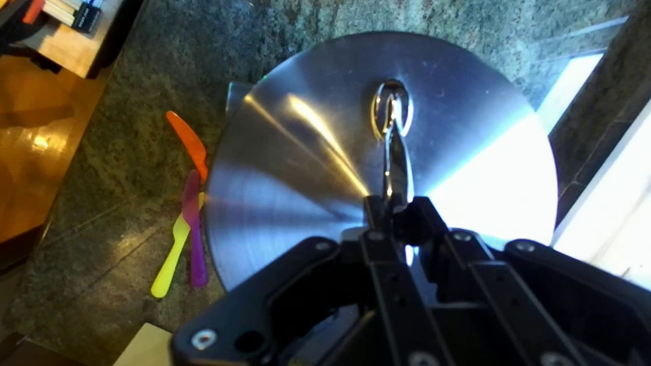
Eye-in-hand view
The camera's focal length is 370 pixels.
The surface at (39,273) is 0.0 centimetres above the counter.
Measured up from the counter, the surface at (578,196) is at 2.2 centimetres.
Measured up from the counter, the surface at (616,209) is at 5.1 centimetres.
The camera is 52.0 centimetres above the counter.
